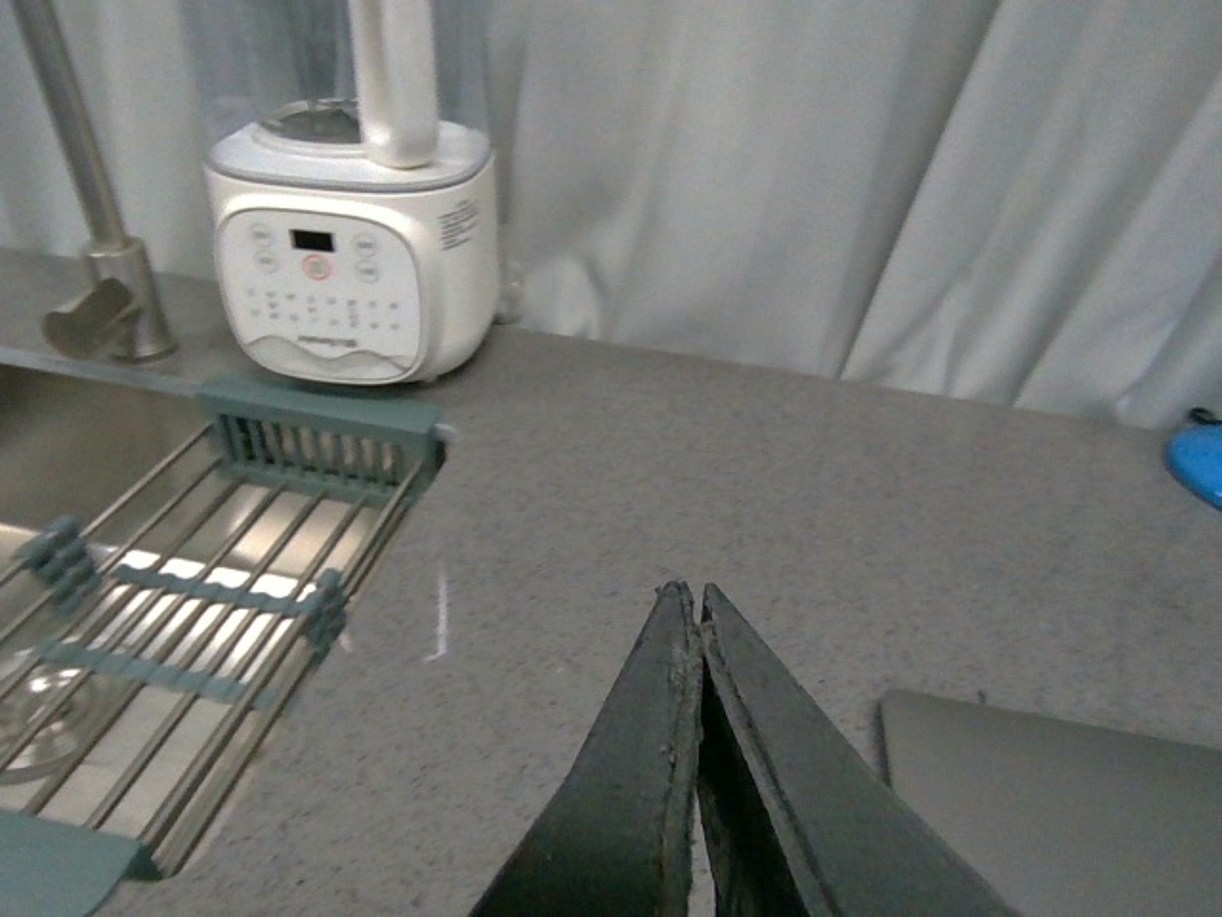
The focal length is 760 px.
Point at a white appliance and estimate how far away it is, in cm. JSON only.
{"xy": [352, 249], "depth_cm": 52.4}
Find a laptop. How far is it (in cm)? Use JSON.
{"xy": [1068, 803], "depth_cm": 36.0}
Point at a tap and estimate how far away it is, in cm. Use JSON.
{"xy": [98, 230], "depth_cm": 57.3}
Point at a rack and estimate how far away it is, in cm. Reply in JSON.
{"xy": [172, 612], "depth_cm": 51.2}
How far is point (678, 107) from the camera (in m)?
0.607
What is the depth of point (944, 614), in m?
0.465
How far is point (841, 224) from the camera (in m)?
0.612
